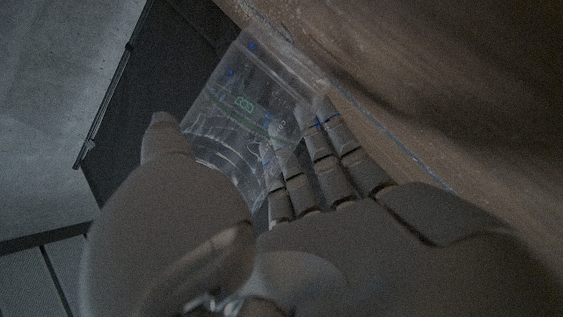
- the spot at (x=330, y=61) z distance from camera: 164 millimeters
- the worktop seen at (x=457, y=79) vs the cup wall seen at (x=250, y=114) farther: the cup wall
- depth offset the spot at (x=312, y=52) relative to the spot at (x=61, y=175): -830 millimeters
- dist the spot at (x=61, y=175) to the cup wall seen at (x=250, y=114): 1420 millimeters
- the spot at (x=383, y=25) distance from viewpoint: 79 millimeters
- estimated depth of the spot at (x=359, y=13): 86 millimeters
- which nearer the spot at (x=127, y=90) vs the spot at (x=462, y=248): the spot at (x=462, y=248)
